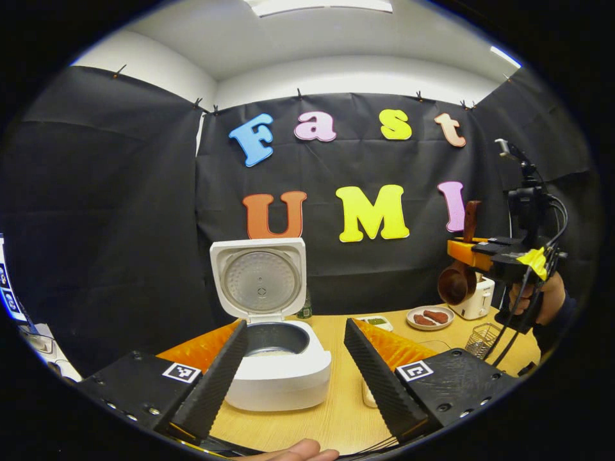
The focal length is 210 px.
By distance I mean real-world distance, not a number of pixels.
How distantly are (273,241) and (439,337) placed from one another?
0.652m

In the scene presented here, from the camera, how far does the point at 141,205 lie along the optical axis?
651 millimetres

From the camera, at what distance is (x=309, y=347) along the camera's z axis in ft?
1.175

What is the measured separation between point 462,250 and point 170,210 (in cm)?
104.3

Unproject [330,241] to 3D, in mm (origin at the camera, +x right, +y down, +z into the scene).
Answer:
(111, 57, 963)

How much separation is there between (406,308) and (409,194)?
0.661 metres

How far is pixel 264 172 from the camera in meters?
1.005

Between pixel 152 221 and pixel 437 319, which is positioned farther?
pixel 152 221

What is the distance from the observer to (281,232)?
98.2 cm

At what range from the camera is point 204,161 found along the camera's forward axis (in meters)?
0.979

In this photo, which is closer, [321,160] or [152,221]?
[152,221]

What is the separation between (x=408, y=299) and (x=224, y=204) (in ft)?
3.562

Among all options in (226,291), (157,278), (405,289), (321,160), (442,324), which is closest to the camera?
(226,291)

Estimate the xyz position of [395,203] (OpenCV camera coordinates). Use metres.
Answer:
(0.439, -0.155, 0.945)

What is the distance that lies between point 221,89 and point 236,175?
4.639 ft

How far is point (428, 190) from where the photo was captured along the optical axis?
91.1 cm

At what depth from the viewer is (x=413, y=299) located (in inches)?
34.77

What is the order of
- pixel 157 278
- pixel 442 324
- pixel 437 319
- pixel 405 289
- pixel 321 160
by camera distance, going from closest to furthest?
1. pixel 442 324
2. pixel 437 319
3. pixel 157 278
4. pixel 405 289
5. pixel 321 160

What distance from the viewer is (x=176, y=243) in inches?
32.06

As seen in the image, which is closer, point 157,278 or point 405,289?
point 157,278

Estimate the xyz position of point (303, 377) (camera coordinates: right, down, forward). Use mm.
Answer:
(-4, 255, 236)

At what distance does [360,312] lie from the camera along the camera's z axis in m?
0.914

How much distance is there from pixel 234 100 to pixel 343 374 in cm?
175.1
